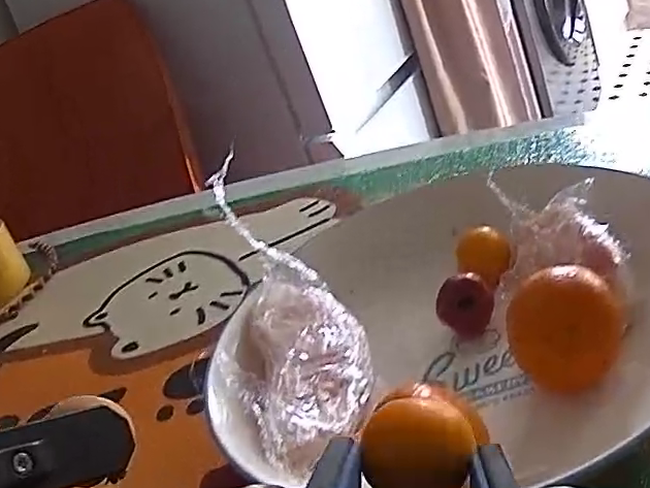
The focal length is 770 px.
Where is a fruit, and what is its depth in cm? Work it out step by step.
Position in the image: (566, 322)
Edge pixels: (565, 265), (565, 392)
Size in pixels = 392 − 265 = 127 px
Physical size ≈ 4.4 cm
Distance from the camera = focal length × physical size ÷ size in pixels = 770 × 4.4 ÷ 127 = 26.7 cm
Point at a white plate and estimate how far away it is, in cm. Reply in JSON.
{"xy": [389, 257], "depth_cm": 35.9}
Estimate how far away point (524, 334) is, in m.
0.265
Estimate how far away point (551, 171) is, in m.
0.351
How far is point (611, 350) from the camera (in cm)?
25.7
